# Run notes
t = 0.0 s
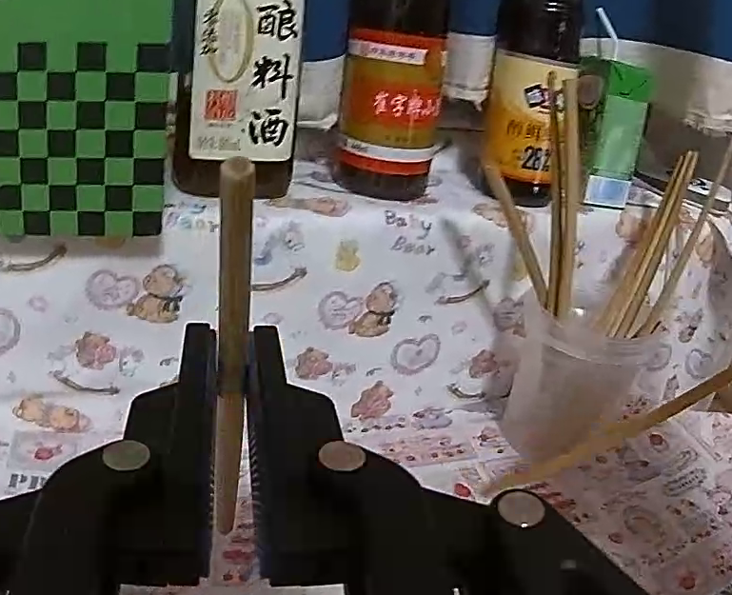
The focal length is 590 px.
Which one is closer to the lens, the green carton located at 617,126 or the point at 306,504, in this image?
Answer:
the point at 306,504
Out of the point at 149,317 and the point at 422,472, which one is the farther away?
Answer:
the point at 422,472
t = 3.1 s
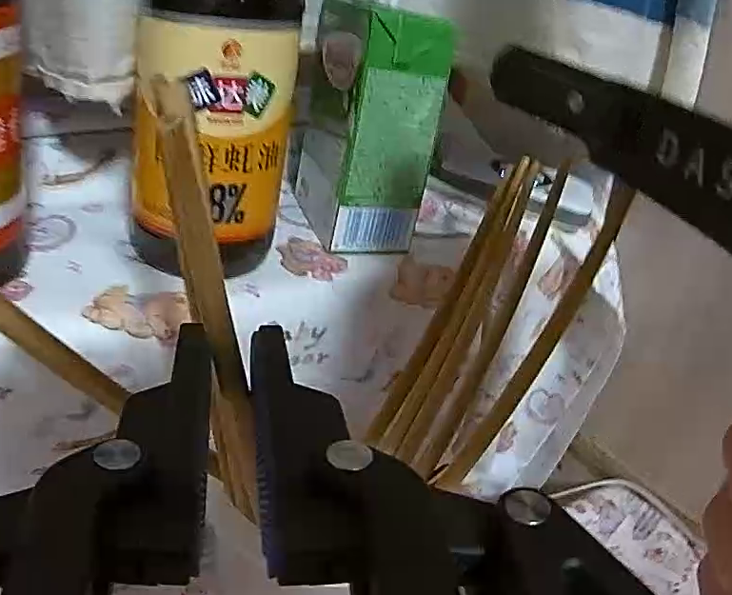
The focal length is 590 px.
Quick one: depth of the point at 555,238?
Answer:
33.2 cm
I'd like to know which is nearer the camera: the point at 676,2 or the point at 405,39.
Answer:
the point at 405,39
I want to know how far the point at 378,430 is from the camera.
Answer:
24.2 cm
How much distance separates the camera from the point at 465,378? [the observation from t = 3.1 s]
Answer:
21.7 cm
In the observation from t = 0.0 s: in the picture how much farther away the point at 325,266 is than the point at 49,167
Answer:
10.4 cm
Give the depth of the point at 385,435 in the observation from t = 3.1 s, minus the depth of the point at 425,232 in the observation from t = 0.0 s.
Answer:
-10.9 cm
